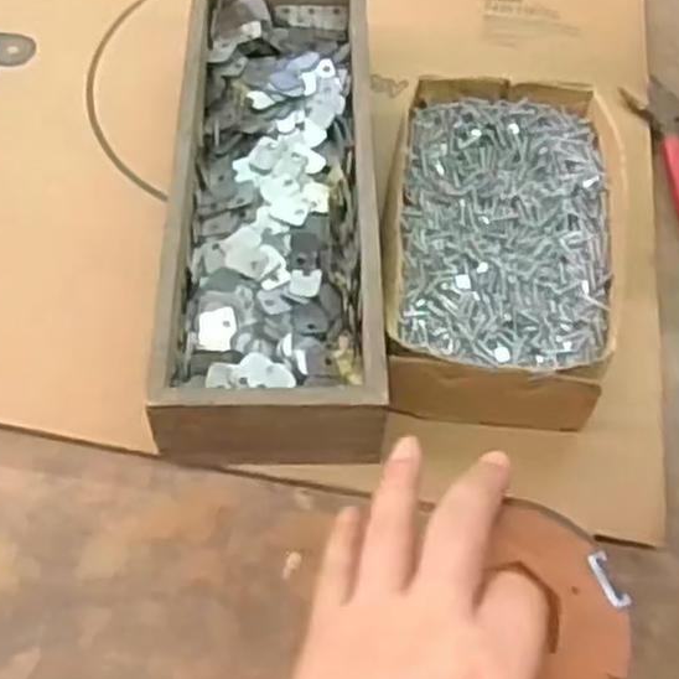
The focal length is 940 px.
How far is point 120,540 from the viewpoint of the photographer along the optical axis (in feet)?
1.415

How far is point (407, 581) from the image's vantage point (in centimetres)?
31.0

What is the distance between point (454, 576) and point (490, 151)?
26.7 cm

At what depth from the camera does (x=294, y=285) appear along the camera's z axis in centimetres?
45.8

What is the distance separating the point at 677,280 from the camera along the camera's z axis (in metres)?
0.512

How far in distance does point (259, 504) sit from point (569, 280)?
0.593ft

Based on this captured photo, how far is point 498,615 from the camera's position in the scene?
29.9 centimetres

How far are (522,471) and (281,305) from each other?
0.136 metres

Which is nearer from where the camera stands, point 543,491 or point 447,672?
point 447,672

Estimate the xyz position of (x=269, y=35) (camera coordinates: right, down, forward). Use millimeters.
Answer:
(-41, -181, 542)

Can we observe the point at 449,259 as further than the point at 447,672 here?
Yes

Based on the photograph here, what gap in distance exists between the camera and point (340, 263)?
1.520 ft

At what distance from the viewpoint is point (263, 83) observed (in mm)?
519

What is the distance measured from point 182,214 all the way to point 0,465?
5.90 inches

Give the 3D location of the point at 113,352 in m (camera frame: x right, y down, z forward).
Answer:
(-0.121, 0.007, 0.500)

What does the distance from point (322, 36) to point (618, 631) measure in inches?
14.45

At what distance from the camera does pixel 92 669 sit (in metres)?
0.409

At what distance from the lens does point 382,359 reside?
400mm

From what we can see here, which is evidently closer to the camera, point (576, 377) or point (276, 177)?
point (576, 377)

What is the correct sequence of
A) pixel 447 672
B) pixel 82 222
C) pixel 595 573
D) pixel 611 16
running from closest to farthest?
pixel 447 672
pixel 595 573
pixel 82 222
pixel 611 16

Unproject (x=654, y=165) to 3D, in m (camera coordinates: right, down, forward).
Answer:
(0.179, -0.100, 0.539)

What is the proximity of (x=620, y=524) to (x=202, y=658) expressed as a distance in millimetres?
192

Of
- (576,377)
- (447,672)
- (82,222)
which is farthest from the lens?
(82,222)
